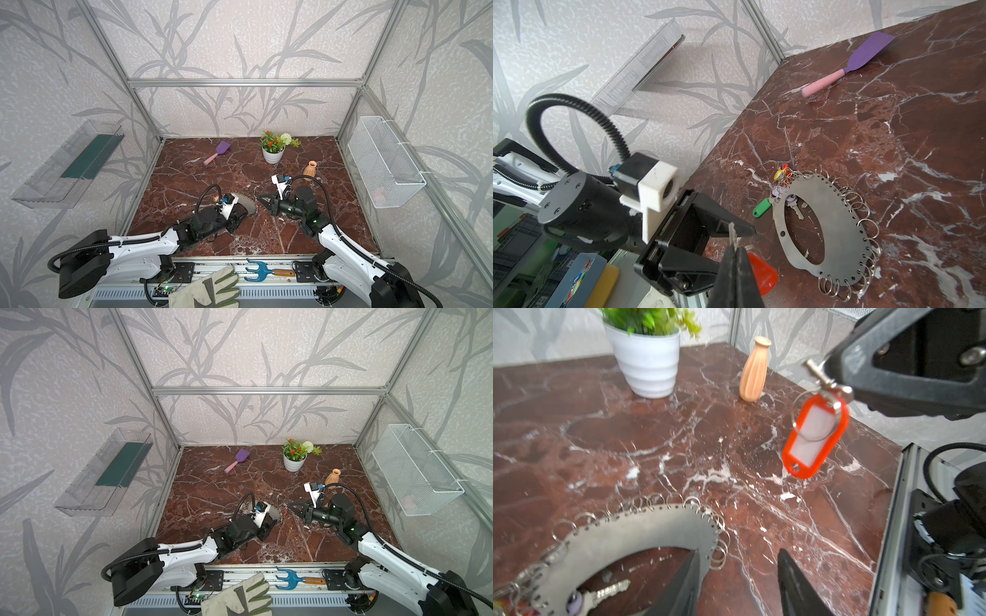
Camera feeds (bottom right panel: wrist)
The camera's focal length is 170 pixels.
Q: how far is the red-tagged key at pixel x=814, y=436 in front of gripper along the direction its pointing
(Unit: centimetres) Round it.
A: 2 cm
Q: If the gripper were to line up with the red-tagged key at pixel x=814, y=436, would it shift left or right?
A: right
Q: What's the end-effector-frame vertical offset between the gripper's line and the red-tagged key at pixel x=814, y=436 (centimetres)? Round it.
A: up by 6 cm
